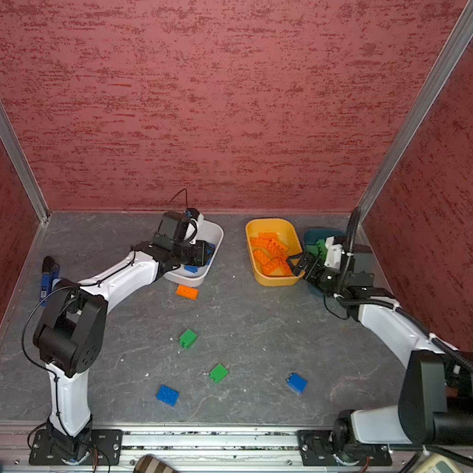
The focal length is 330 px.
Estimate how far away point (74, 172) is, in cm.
113.4
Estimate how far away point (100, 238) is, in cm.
116.2
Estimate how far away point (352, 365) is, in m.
0.884
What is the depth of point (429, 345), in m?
0.481
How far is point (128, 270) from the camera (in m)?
0.614
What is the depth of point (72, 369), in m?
0.512
